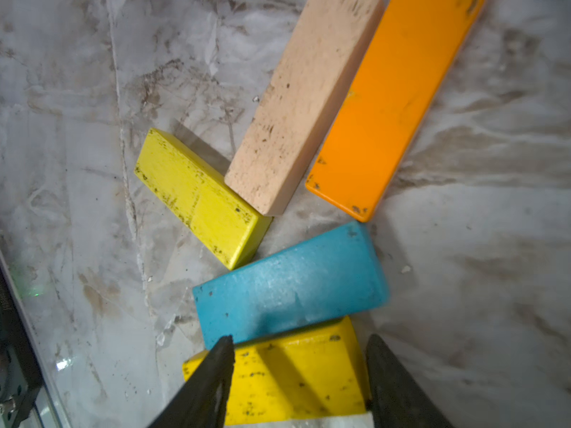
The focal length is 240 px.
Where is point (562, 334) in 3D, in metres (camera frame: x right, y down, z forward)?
(0.086, 0.035, 0.069)

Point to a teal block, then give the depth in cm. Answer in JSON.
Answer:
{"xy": [289, 285], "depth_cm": 9.8}

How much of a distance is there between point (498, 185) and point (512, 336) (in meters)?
0.047

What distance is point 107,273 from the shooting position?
0.187 metres

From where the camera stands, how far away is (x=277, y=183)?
0.101 meters

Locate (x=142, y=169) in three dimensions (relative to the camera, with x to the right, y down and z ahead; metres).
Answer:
(-0.083, -0.024, 0.145)

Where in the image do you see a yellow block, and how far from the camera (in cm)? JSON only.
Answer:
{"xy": [296, 377], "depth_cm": 9.2}

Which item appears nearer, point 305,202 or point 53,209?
point 305,202

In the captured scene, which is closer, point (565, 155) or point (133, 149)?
point (565, 155)

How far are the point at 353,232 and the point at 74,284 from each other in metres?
0.238

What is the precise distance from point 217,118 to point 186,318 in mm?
110

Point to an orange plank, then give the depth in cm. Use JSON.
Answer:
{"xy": [388, 104], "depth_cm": 8.1}

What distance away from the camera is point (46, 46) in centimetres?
24.1

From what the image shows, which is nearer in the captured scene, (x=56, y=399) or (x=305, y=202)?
(x=305, y=202)

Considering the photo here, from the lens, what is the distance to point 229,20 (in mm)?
134

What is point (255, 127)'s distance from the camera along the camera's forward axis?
107mm

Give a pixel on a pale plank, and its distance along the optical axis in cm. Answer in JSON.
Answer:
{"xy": [296, 104], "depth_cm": 9.8}

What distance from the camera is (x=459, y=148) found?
3.24 inches

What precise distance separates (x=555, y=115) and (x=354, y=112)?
62 millimetres

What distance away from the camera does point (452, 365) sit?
8.3 cm

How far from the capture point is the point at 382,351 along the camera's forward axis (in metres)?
0.082
